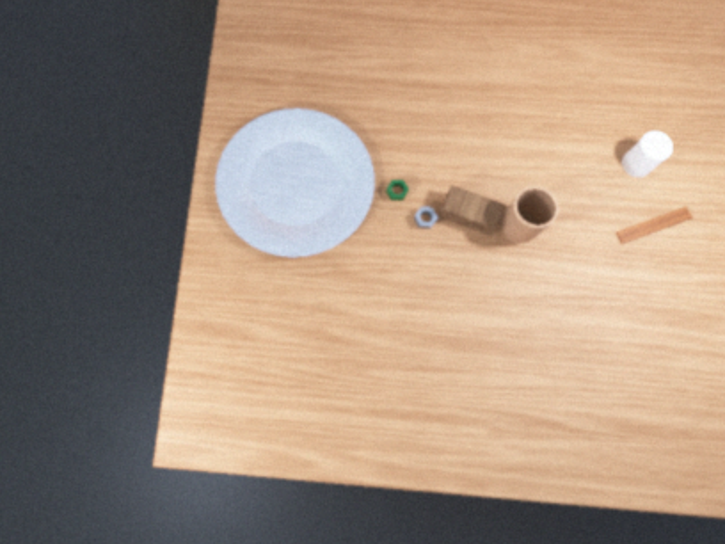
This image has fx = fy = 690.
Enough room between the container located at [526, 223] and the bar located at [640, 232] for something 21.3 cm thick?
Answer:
no
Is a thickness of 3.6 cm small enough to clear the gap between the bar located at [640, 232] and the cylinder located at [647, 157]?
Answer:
yes
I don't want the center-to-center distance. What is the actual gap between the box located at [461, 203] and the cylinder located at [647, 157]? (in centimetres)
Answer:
22.6 cm
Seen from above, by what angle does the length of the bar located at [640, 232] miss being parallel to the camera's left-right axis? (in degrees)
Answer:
21 degrees
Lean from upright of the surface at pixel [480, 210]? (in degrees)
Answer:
89 degrees
